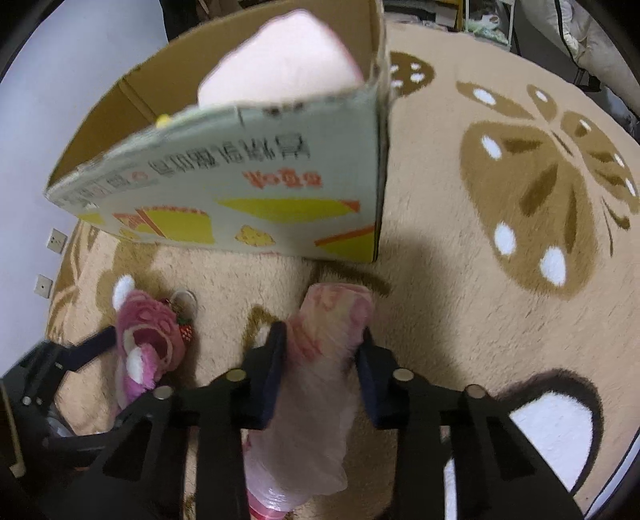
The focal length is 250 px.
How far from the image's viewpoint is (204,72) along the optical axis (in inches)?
5.73

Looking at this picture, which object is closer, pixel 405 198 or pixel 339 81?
pixel 339 81

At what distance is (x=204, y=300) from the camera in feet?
0.51

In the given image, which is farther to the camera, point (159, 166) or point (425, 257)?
point (425, 257)

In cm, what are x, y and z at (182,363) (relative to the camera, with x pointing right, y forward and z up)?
(-9.5, 14.4, -6.8)

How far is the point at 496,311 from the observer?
115 mm

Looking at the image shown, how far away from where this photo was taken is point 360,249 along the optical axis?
12.2 cm

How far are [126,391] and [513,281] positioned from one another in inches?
9.46

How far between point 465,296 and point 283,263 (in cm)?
11.2

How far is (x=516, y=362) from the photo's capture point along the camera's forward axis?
0.10m

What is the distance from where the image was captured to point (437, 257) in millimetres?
132

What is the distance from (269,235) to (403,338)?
8.8cm

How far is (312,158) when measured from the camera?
6.1 centimetres

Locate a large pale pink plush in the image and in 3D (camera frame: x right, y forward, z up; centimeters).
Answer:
(280, 67), at (-1.1, 5.0, 5.4)

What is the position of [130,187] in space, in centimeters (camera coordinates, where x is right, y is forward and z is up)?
(-8.2, 8.0, 3.4)

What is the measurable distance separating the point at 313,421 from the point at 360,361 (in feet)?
0.11

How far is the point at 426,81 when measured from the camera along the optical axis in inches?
7.08

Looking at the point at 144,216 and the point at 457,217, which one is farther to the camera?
the point at 457,217

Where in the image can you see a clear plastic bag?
[320,367]
